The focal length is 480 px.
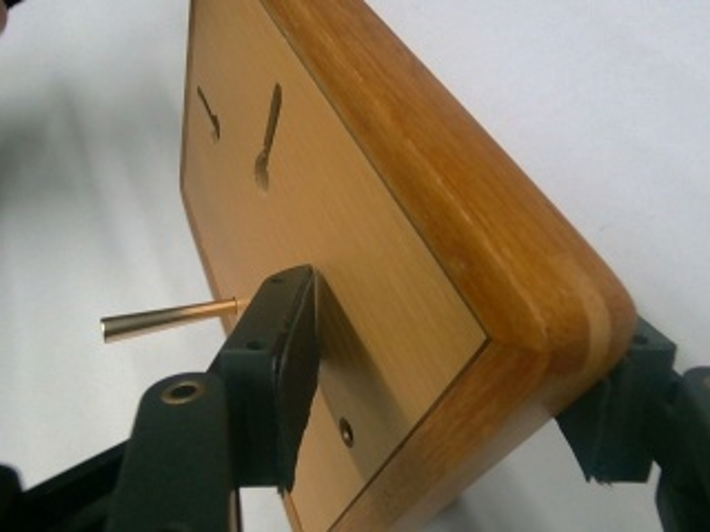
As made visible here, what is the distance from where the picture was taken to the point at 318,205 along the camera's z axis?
0.302 feet

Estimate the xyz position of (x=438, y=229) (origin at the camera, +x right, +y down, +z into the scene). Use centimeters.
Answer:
(1.1, -0.5, 6.5)

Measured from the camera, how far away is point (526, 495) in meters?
0.139

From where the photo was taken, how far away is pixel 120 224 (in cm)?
24.7

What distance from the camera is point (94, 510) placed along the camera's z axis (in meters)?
0.063

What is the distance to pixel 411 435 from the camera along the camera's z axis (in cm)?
7.8

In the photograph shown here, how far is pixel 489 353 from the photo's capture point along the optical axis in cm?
6.0

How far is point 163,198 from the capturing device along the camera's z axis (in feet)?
0.808

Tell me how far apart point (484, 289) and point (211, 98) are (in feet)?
0.444

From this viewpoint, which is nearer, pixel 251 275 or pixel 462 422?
pixel 462 422

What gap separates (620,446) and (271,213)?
90mm

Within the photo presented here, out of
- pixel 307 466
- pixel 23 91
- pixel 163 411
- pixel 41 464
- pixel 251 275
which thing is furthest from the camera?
pixel 23 91

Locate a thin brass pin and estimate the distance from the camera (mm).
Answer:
(167, 318), 161 mm

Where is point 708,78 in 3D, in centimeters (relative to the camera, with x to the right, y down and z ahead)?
(14.0, -7.4, 18.2)

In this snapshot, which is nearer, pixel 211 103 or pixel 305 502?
pixel 305 502

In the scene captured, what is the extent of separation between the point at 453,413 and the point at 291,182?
2.25 inches

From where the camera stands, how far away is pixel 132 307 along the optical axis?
0.721ft
